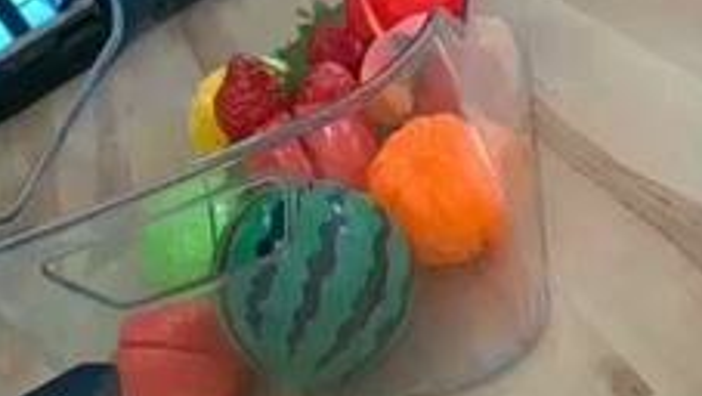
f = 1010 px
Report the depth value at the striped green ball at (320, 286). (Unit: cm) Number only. 28.7
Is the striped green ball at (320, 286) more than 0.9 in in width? Yep.
